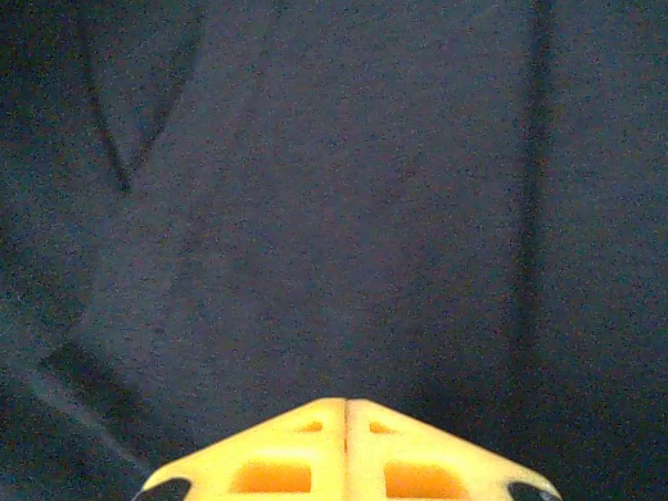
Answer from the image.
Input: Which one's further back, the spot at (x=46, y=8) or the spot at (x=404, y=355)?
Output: the spot at (x=46, y=8)
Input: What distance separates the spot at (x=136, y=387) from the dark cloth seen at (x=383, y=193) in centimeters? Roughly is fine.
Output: About 8 centimetres apart.
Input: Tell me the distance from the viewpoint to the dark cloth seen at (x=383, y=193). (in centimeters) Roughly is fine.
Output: Approximately 13 centimetres.
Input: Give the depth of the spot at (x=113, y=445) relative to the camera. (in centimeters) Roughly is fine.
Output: About 12 centimetres.
